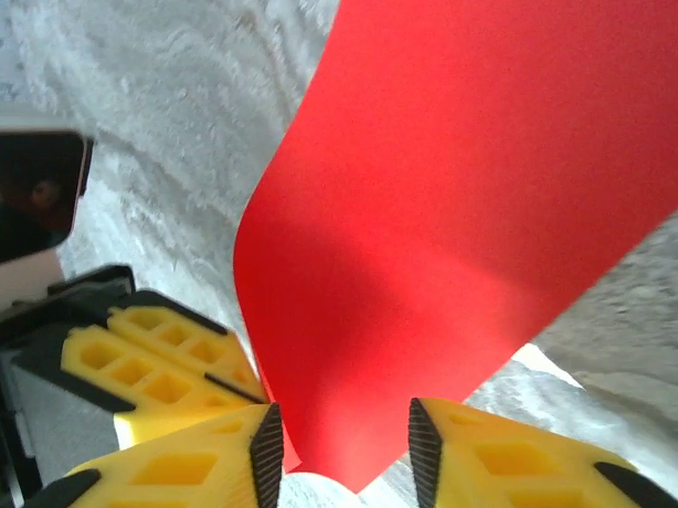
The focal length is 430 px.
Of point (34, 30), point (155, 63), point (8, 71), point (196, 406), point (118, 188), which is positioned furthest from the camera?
point (8, 71)

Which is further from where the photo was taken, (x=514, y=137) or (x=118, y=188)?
(x=118, y=188)

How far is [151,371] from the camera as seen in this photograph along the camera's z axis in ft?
0.41

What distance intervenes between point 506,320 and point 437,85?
5.8 centimetres

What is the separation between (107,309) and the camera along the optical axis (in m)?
0.14

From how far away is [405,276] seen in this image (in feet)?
0.41

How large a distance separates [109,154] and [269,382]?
8.96 inches

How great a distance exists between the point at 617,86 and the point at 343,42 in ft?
0.24

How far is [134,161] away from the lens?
286 millimetres

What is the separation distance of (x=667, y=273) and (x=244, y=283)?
16.5 cm

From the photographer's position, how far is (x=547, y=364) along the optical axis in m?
0.10

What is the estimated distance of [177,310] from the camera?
0.16 m

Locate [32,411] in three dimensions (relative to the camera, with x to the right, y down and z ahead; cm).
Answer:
(-8.3, 4.3, 11.5)

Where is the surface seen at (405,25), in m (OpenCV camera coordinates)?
(0.016, -0.055, 0.104)

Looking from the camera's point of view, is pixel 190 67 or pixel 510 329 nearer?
pixel 510 329

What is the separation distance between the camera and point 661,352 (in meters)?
0.08

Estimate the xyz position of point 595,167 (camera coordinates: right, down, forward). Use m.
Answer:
(0.048, -0.016, 0.080)

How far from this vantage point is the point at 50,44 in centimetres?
38.4

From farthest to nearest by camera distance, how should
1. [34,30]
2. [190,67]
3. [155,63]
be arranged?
1. [34,30]
2. [155,63]
3. [190,67]

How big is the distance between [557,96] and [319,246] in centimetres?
9.0

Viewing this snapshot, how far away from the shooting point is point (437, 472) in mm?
76

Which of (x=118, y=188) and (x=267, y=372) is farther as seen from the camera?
(x=118, y=188)
